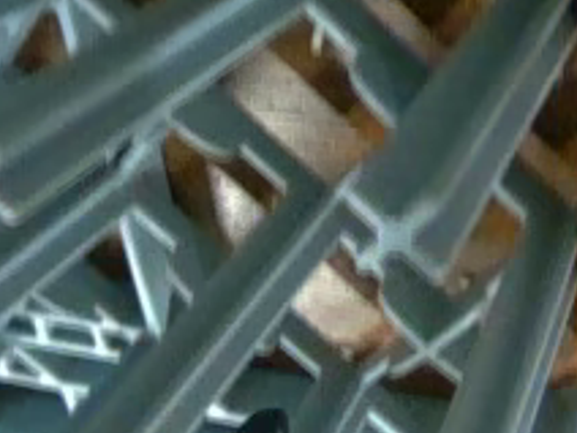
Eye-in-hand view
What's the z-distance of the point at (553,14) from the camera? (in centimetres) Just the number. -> 12.7
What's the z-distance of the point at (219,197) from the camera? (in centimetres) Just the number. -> 22.8
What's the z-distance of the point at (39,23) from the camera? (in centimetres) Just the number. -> 21.6
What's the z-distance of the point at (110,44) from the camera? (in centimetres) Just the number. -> 13.7
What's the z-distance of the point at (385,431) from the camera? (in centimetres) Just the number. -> 22.7
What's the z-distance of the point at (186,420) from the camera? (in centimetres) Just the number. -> 15.4
